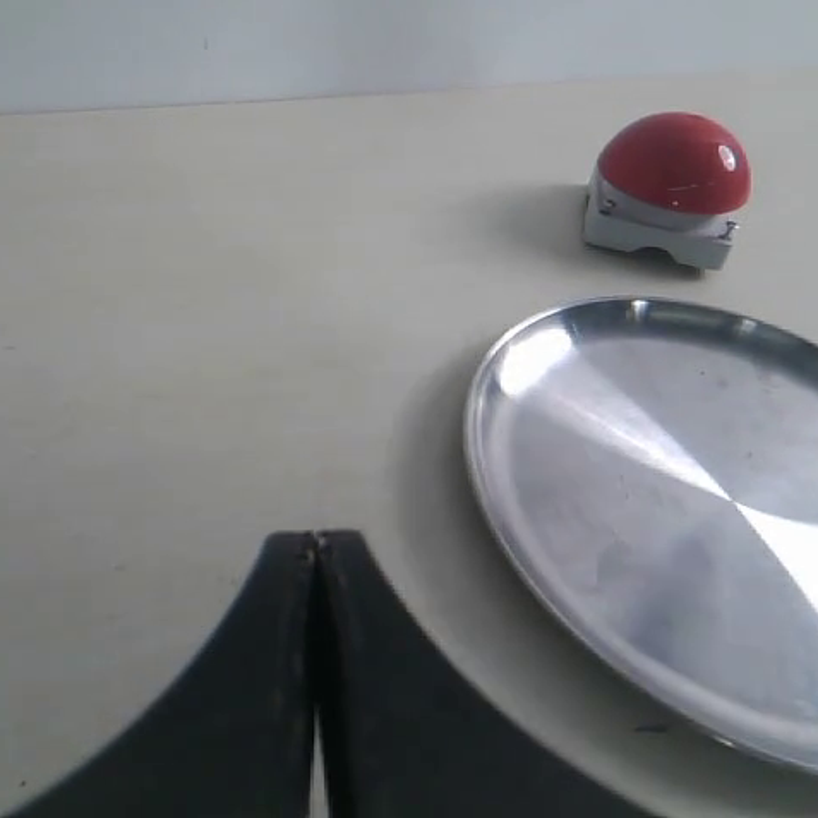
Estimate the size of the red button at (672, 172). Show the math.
Actual size ≈ 8.7 cm
Endpoints: (656, 250), (686, 112)
Apparent size = sqrt((686 - 656)^2 + (250 - 112)^2) = 141 px
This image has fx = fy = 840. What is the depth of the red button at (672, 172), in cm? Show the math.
Depth = focal length * actual size / apparent size = 840 * 8.7 / 141 = 51.8 cm
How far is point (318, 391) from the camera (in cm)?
41.4
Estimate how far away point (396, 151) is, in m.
0.60
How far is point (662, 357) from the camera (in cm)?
46.0
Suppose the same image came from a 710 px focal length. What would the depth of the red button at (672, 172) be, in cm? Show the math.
Depth = focal length * actual size / apparent size = 710 * 8.7 / 141 = 43.8 cm
